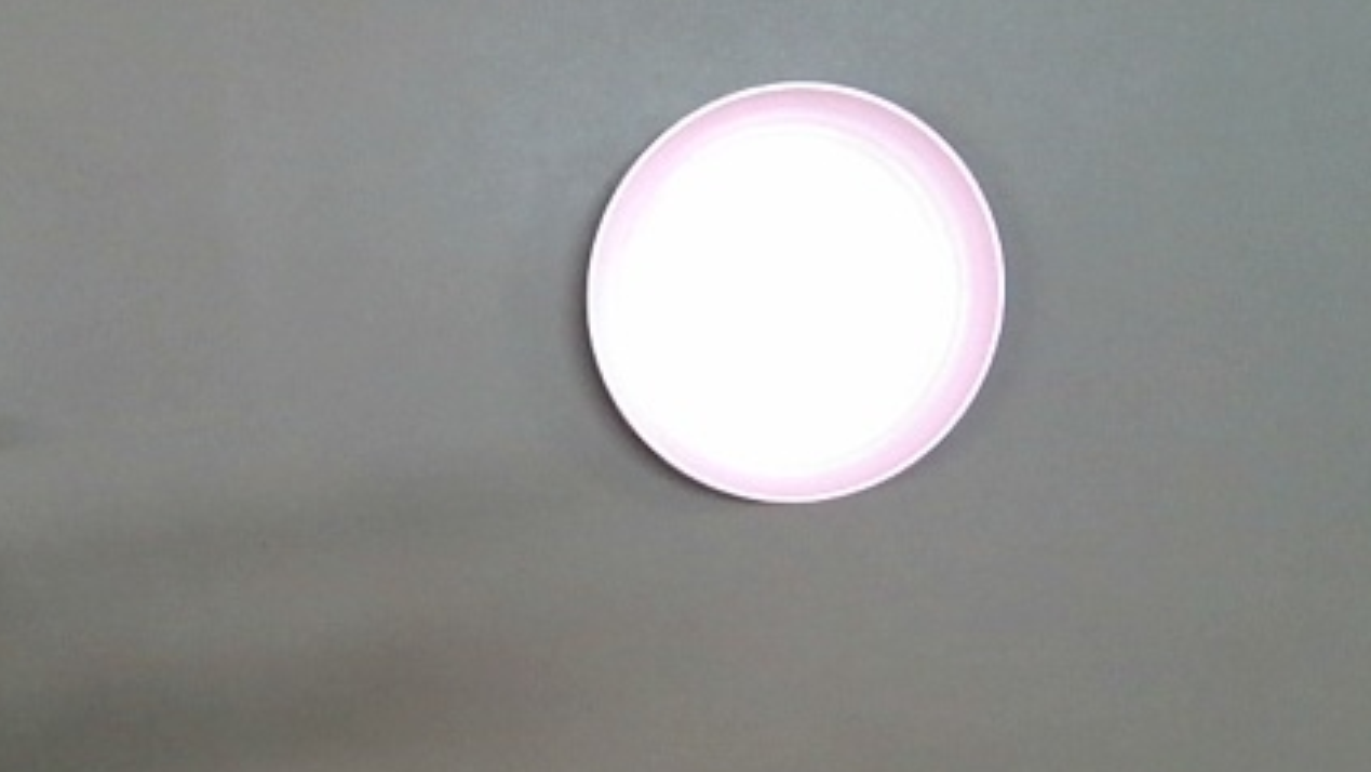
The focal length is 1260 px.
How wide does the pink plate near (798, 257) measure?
Around 19.5 centimeters.
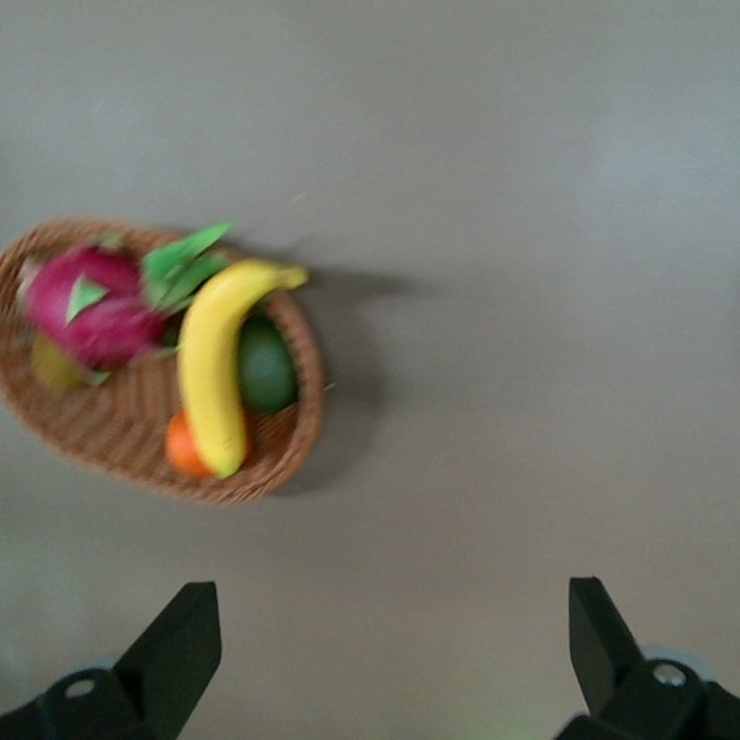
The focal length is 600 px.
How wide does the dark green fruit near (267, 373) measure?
Around 4.5 centimeters.
